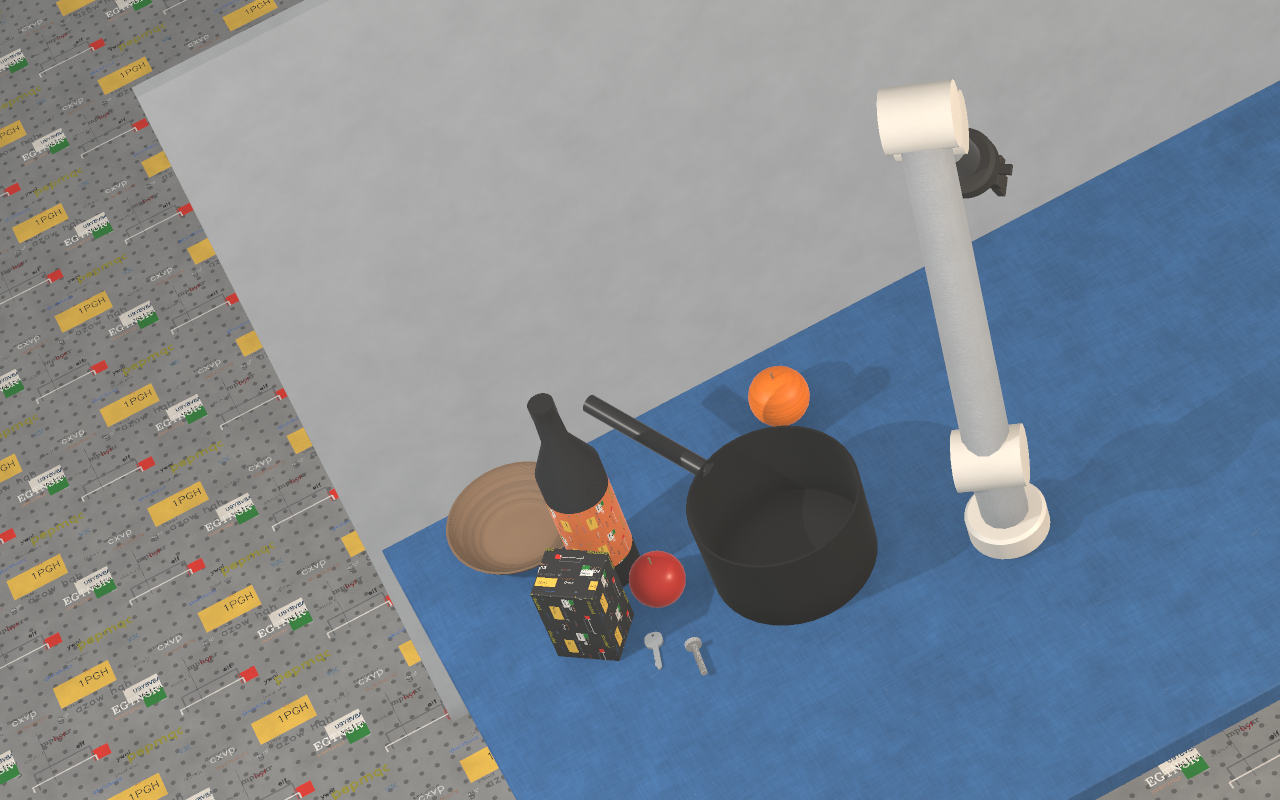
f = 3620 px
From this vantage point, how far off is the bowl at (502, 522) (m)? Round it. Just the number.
4.3
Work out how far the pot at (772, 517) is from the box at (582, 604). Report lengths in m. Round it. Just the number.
0.3
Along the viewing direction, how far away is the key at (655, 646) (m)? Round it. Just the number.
4.1
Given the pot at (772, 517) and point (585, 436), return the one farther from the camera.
point (585, 436)
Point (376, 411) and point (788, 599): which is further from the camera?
point (376, 411)
